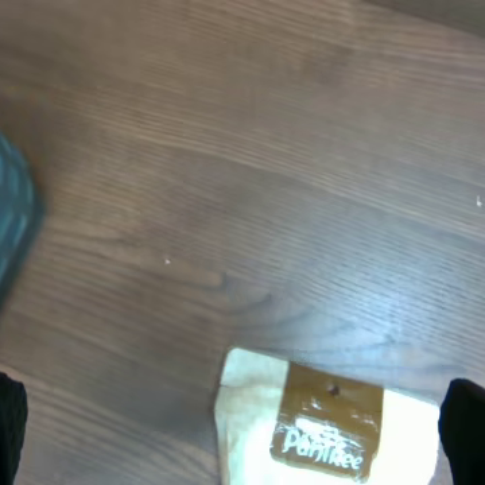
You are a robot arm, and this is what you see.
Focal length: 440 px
How far forward of the tool tip is the Pantree snack bag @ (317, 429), along the tool axis, in mm? Tell me briefly.

134 mm in the pointing direction.

End effector frame, image vertical: up or down toward the Pantree snack bag? Tell me briefly.

Down in the wrist-cam view.

Does the Pantree snack bag appear on the left or right relative to the tool tip? Tell me briefly.

Hmm, right.

